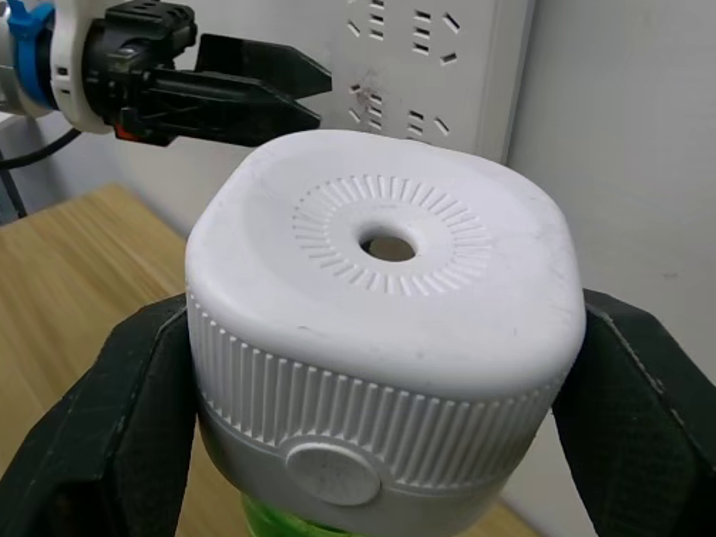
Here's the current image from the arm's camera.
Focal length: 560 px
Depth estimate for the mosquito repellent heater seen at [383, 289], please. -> 7.4 cm
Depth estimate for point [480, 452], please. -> 7.2 cm
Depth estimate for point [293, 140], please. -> 10.2 cm
